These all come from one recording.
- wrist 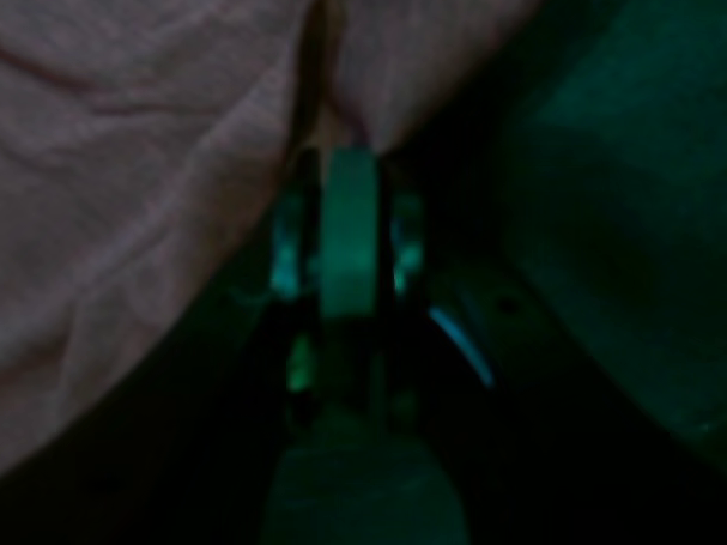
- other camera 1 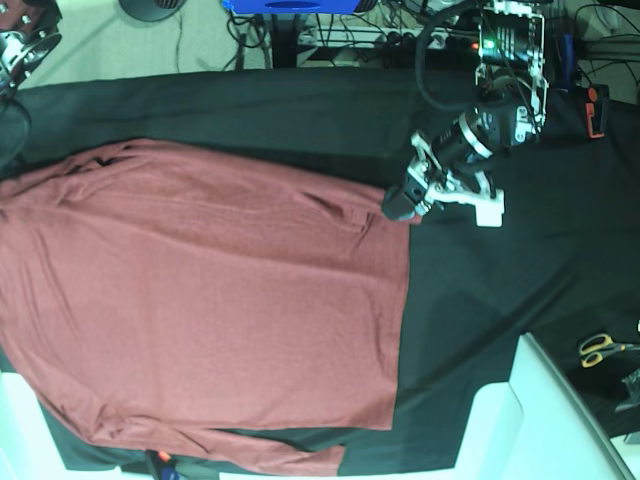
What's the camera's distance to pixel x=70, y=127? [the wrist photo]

Around 18.2 cm.

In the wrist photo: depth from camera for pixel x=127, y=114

About 17.5 cm from the camera.

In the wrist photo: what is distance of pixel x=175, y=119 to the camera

Approximately 17.2 cm.

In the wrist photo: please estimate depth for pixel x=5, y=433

Close to 23.2 cm.

